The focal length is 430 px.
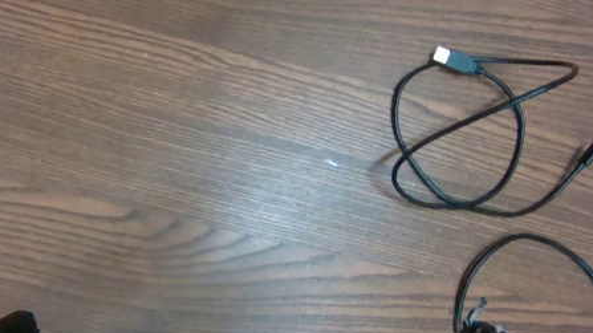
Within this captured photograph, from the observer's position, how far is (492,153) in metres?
0.432

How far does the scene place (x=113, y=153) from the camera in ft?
1.200

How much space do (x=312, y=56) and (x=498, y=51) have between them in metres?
0.187

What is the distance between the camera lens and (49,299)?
339mm

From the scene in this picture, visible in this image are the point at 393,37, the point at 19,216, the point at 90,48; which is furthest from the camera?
the point at 393,37

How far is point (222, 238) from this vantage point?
37.3 cm

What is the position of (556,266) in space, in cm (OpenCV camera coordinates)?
(24.5, 9.5, 42.8)

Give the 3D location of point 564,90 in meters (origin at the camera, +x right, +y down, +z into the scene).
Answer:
(0.264, -0.074, 0.456)

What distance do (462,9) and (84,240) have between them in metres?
0.418

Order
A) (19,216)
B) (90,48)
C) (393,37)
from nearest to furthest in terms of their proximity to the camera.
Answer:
(19,216), (90,48), (393,37)

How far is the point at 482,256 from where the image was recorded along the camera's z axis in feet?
1.363

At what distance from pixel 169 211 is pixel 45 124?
0.133 metres

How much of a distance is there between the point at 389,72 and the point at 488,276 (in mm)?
213

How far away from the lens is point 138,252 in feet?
1.174

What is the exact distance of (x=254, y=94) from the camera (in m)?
0.397

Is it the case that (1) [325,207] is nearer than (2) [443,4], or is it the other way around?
(1) [325,207]

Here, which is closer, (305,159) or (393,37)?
(305,159)

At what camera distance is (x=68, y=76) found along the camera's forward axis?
0.368 metres

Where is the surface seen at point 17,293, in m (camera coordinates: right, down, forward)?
(-0.234, 0.107, 0.335)

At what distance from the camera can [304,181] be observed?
39.4 centimetres

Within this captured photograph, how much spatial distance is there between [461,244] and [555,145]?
0.459 ft

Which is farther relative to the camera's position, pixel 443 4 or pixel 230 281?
pixel 443 4

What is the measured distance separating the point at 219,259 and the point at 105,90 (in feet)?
0.593
